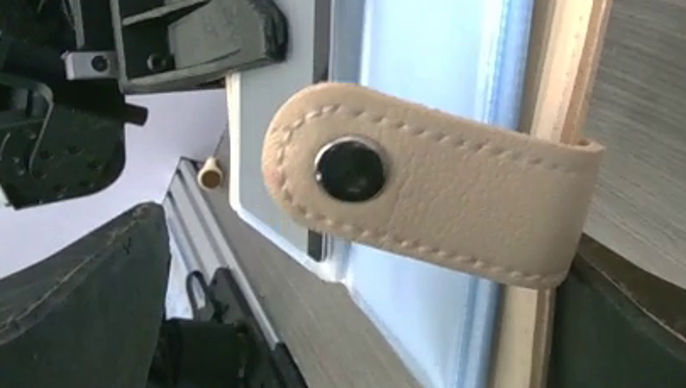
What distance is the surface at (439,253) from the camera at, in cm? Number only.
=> 10.2
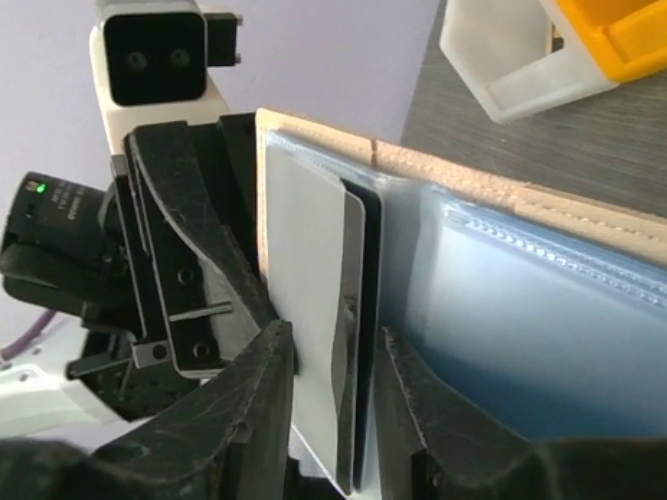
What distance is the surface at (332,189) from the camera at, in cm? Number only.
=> 14.8
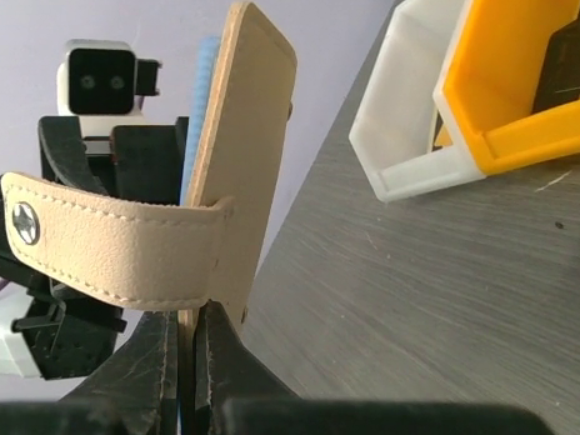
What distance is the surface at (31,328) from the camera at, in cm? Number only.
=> 37.2
